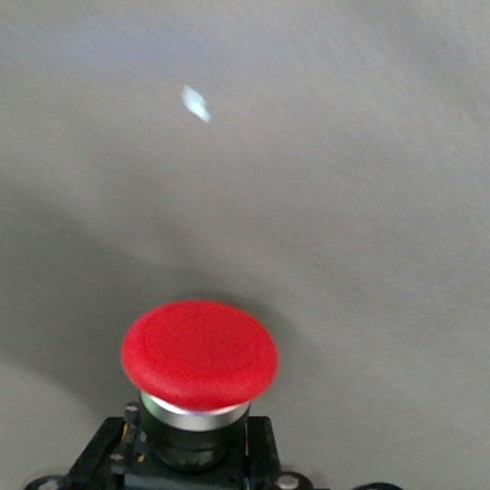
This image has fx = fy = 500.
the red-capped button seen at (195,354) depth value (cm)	12.2
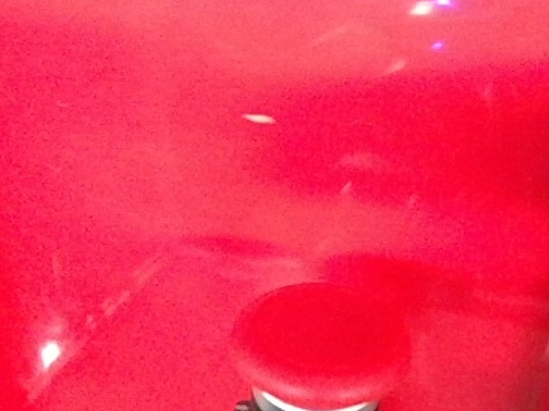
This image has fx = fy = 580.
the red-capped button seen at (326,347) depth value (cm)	12.3
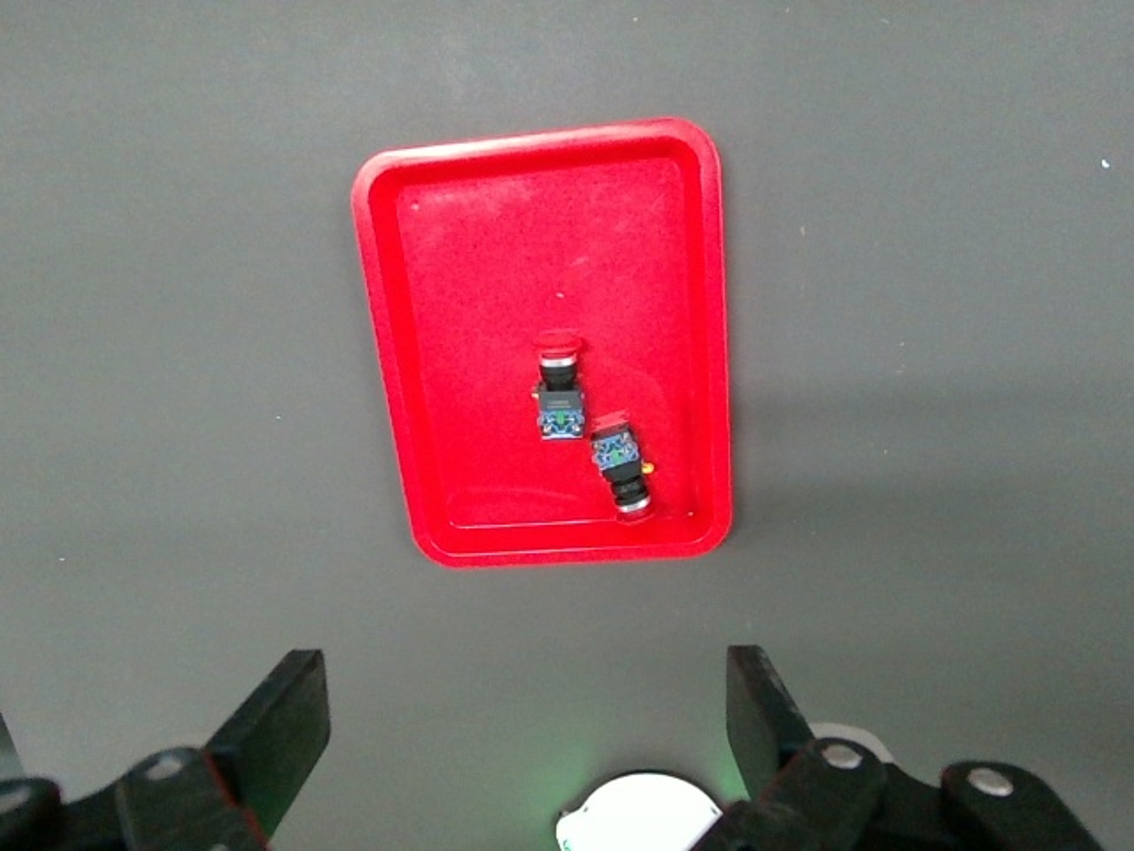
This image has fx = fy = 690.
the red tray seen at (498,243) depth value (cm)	52.6
